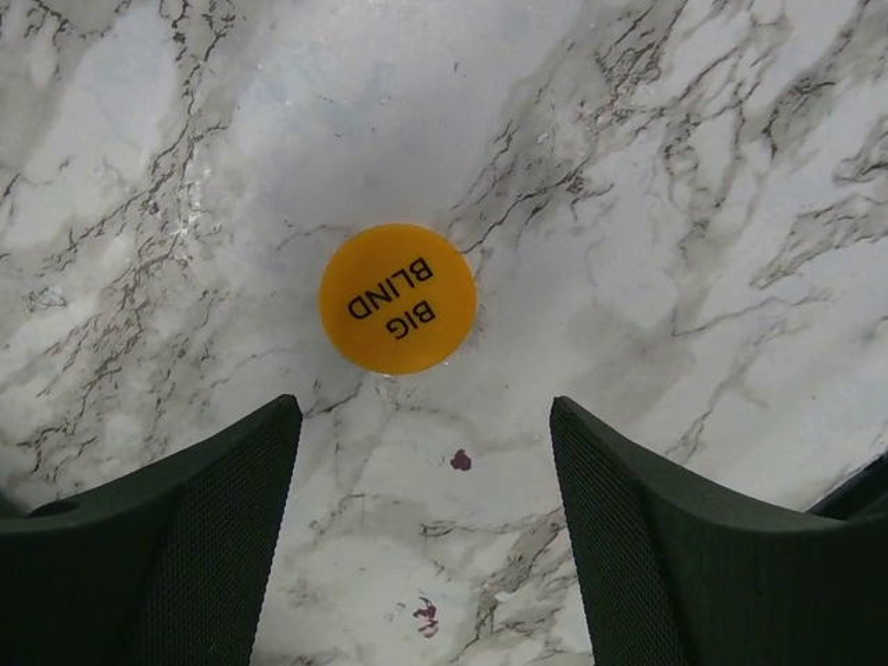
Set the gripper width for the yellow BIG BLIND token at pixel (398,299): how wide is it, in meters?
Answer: 0.048 m wide.
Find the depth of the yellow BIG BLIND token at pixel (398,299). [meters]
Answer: Maybe 0.169 m.
